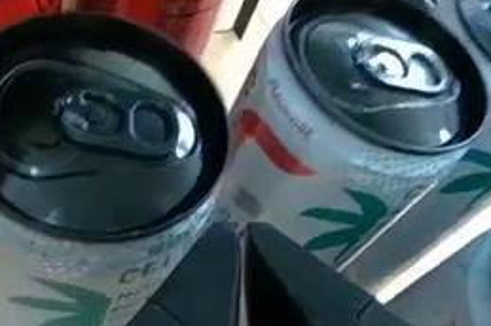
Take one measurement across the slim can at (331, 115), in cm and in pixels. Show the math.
Real span ~ 5.0 cm
Edges: (250, 75), (444, 172)
Span in pixels = sqrt((444 - 250)**2 + (172 - 75)**2) = 217 px
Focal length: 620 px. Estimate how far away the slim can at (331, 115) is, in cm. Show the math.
Depth = focal length * real span / span in pixels = 620 * 5.0 / 217 = 14.3 cm
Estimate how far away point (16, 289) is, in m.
0.119
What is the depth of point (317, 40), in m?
0.149
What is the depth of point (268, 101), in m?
0.146
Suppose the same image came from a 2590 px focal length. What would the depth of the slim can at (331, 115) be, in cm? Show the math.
Depth = focal length * real span / span in pixels = 2590 * 5.0 / 217 = 59.7 cm
